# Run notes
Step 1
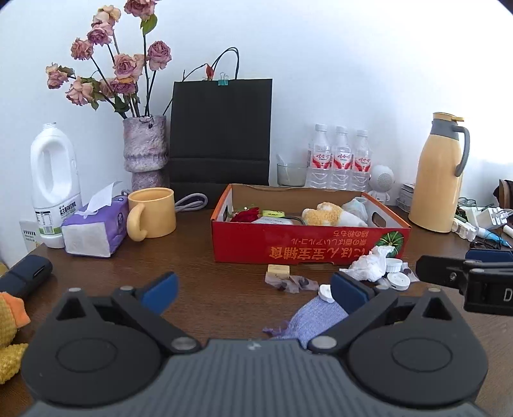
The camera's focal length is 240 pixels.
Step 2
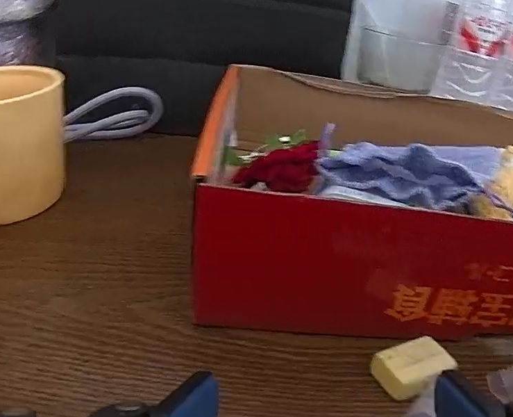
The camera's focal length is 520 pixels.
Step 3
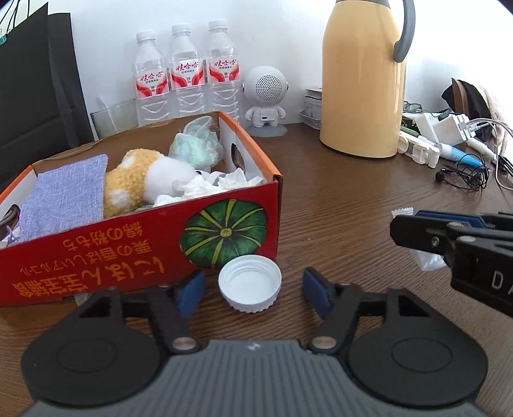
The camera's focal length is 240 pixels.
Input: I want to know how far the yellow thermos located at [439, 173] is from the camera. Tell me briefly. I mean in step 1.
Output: About 47 cm.
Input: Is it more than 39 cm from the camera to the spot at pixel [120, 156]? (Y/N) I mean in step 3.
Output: N
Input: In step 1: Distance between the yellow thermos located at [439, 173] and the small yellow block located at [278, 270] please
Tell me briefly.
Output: ~49 cm
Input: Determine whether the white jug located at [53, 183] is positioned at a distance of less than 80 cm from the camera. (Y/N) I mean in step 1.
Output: Y
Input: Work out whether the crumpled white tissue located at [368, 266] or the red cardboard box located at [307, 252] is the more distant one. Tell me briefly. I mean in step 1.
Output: the red cardboard box
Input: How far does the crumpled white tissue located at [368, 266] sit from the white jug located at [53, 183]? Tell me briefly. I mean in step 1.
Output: It comes to 58 cm.
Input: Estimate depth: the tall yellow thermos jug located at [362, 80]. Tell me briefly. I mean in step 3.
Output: I'd say 28 cm.
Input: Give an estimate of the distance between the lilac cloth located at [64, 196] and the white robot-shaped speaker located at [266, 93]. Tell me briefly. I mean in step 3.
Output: It's about 35 cm.
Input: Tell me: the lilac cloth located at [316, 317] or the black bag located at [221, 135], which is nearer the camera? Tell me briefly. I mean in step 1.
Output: The lilac cloth, by the look of it.
